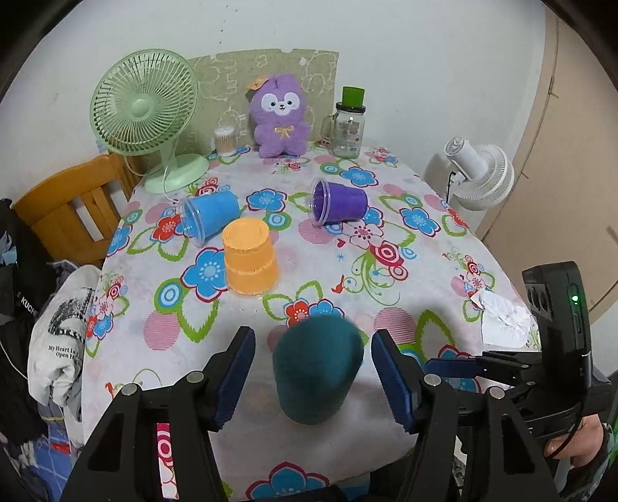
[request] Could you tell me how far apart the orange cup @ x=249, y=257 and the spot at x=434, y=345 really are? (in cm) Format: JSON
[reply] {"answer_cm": 24.4}
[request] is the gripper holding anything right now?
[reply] no, its jaws are open around a dark teal object
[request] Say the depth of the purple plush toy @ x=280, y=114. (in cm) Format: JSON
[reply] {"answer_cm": 46.5}
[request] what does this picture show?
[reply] a black two-jaw gripper over a flowery table with plastic cups, a purple plush toy, a glass jar and fans around it.
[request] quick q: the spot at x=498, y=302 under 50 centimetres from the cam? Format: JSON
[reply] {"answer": true}
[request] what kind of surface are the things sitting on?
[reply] they're on a table with a white cover printed with colourful flowers.
